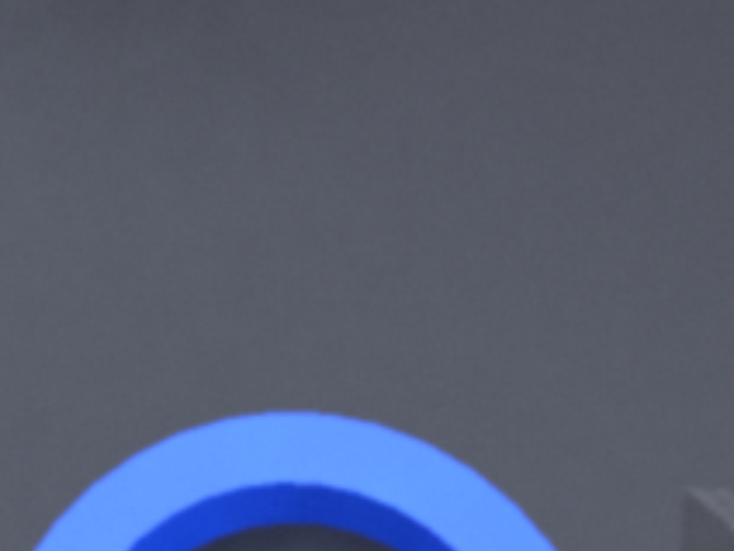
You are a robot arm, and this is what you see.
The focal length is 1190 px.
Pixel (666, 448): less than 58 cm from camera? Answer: Yes
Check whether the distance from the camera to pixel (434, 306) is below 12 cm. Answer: No
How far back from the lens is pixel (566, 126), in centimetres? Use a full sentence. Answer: Pixel (566, 126) sits 27.0 cm from the camera.
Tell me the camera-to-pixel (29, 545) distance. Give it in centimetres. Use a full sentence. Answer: The estimated depth of pixel (29, 545) from the camera is 22.3 cm.
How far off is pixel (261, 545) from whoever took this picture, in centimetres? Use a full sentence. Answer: From the lens, pixel (261, 545) is about 22.5 cm away.
